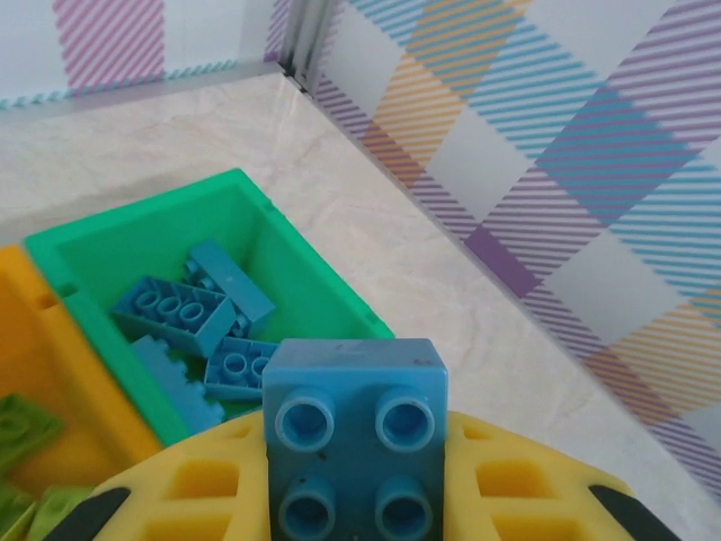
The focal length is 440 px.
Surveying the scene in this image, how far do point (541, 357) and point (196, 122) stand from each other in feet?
1.203

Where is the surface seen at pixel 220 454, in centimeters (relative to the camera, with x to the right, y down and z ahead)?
(-2.2, 3.0, 7.1)

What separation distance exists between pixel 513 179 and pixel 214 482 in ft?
1.407

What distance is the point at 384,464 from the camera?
0.237 feet

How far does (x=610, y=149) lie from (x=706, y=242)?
0.105m

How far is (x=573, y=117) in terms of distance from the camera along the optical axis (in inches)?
14.78

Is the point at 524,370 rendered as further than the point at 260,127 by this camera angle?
No

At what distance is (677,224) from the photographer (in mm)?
356

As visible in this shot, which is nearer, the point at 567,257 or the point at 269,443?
the point at 269,443

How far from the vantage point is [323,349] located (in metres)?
0.080

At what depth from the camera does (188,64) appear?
44.4 cm

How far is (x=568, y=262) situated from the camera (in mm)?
433

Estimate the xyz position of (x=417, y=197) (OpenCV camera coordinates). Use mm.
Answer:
(75, -88, 524)

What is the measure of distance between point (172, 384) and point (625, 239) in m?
0.380

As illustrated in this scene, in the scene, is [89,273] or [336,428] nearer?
[336,428]

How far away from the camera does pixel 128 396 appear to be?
179 mm

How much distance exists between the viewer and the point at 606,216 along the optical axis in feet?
1.283

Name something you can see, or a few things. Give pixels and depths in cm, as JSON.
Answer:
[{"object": "square blue brick", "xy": [355, 441], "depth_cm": 7.2}]
